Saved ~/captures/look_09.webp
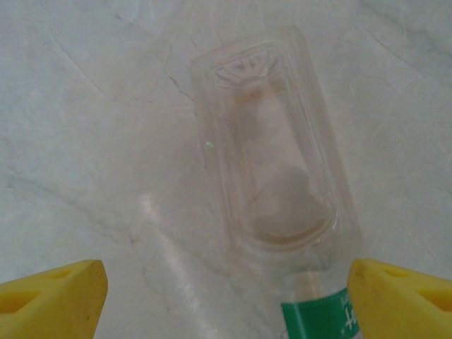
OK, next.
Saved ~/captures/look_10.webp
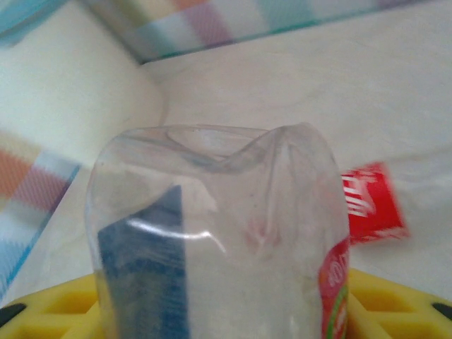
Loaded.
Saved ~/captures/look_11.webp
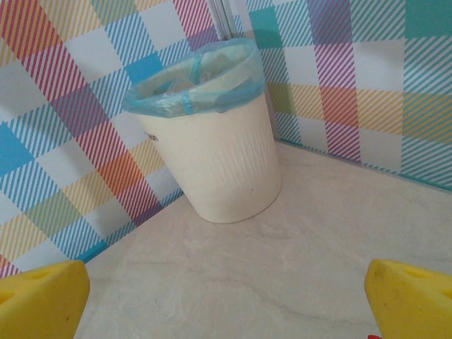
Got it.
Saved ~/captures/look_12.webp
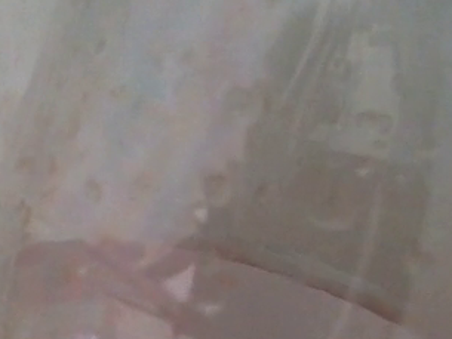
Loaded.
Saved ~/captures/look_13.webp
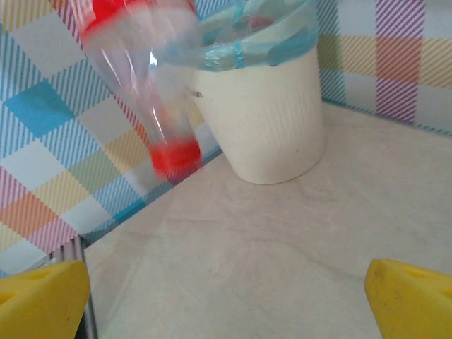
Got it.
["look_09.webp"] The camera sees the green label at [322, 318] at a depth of four inches.
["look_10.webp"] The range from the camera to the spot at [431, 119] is ten inches.
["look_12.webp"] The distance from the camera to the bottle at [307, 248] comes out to four inches.
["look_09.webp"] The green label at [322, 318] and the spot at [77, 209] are seven inches apart.
